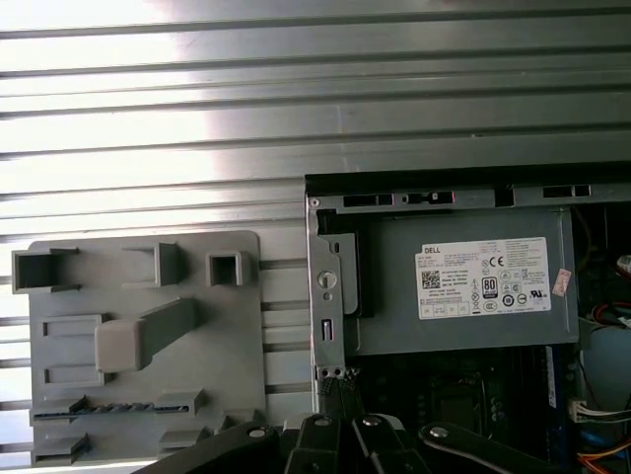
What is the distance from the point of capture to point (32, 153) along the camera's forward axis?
379 millimetres

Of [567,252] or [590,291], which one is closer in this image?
[567,252]

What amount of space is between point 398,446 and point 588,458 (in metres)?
0.344

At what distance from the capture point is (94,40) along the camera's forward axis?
38.2 centimetres

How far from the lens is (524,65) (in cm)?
39.0

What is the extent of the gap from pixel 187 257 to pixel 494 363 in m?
0.306

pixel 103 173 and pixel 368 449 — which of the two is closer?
pixel 368 449

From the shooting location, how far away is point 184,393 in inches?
14.25

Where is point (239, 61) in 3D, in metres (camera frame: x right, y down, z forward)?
(-0.074, -0.178, 0.384)

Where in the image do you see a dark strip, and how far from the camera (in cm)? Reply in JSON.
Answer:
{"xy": [109, 407], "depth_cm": 35.9}

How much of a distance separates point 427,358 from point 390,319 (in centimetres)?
16.5

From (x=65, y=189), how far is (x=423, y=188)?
34.5cm

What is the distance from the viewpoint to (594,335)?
377 mm

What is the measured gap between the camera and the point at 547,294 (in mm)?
224

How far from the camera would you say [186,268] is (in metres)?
0.372

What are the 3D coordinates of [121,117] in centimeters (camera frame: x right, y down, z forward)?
(-18.9, -12.3, 38.1)

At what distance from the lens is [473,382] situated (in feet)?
1.180
